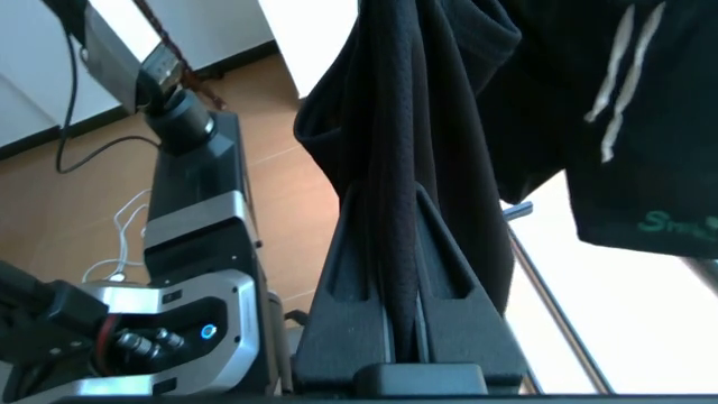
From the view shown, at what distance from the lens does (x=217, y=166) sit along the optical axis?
548mm

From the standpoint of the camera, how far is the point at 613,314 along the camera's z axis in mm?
994

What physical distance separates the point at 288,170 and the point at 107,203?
1135 mm

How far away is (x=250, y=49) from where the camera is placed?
226.0cm

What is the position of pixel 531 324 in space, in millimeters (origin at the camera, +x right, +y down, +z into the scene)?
(500, 340, 1035)

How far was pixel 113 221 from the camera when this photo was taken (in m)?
1.90

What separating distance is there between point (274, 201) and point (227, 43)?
4.062 ft

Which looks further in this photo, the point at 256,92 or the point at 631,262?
the point at 256,92

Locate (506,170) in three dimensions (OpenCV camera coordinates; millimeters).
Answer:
(242, -57, 583)

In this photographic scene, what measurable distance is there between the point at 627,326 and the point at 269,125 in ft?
5.51

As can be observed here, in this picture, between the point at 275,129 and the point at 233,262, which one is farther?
the point at 275,129

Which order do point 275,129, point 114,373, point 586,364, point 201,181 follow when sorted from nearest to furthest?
point 114,373
point 201,181
point 586,364
point 275,129

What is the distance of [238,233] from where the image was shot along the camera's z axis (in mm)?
484

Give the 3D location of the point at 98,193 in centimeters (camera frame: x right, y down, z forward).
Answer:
(-149.2, -7.2, 208.9)

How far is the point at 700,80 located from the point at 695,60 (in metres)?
0.02

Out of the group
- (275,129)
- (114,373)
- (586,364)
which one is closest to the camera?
(114,373)

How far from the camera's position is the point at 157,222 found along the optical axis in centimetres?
50.7

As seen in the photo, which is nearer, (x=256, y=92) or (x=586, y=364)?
(x=586, y=364)

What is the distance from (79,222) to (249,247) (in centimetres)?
204.8

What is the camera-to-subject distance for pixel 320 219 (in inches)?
57.22

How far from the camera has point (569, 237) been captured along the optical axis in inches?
45.36

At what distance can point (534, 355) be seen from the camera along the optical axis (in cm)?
99.0

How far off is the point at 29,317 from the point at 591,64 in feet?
1.90
